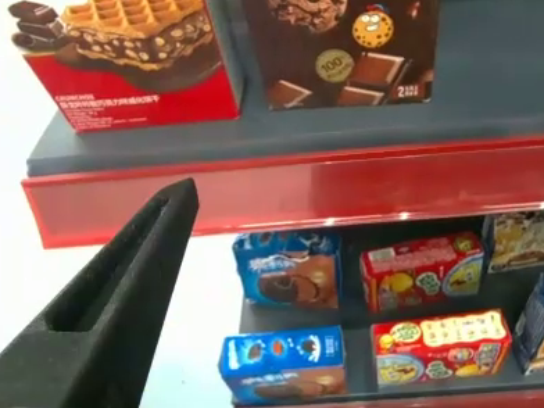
Please tell me whether pixel column 90, row 394 or the wafer box located at column 121, row 39 is farther from the camera. Use a full sentence. -> When pixel column 90, row 394 and the wafer box located at column 121, row 39 are compared by camera distance, the farther is the wafer box located at column 121, row 39.
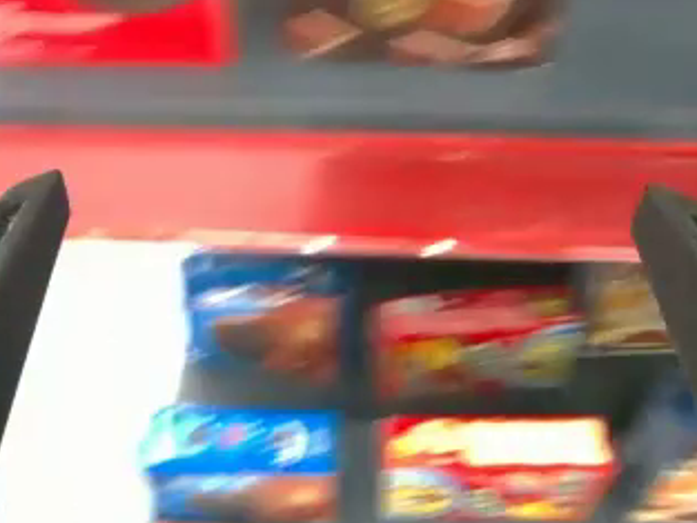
Please tell me whether pixel column 286, row 105 or pixel column 357, row 417 is farther from the camera. Use a full sentence. -> When pixel column 286, row 105 and pixel column 357, row 417 are compared by camera distance, the farther is pixel column 357, row 417.
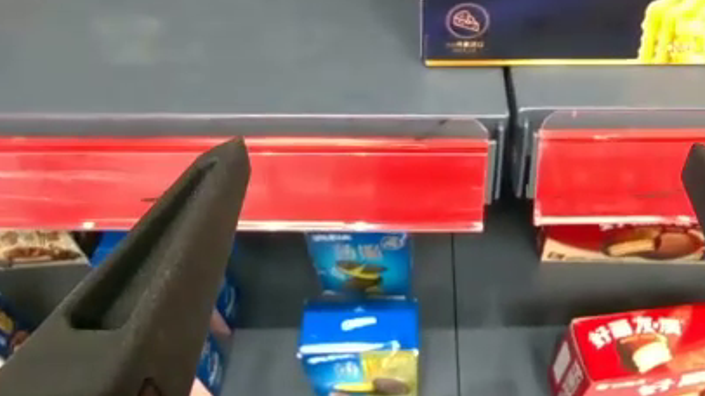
Please tell me whether pixel column 389, row 389 or pixel column 424, row 157 is farther from the camera. Use a full sentence. -> When pixel column 389, row 389 and pixel column 424, row 157 are compared by camera distance, the farther is pixel column 389, row 389.
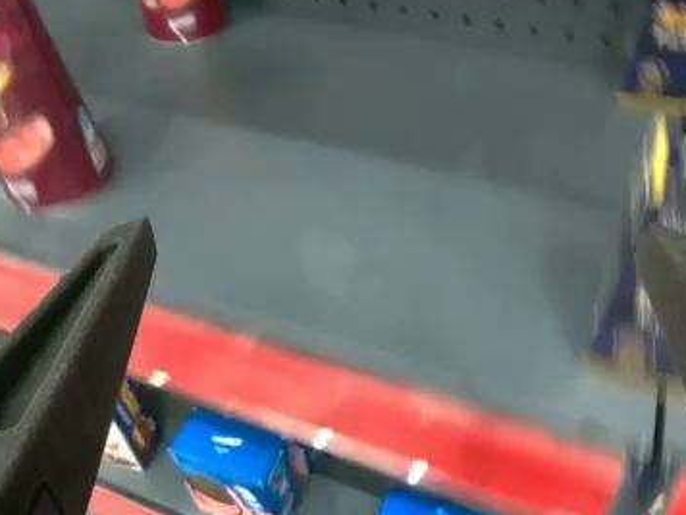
Please tell me whether pixel column 166, row 172 or pixel column 70, row 326 is farther from the camera. Use a full sentence. -> When pixel column 166, row 172 and pixel column 70, row 326 are compared by camera distance, the farther is pixel column 166, row 172.
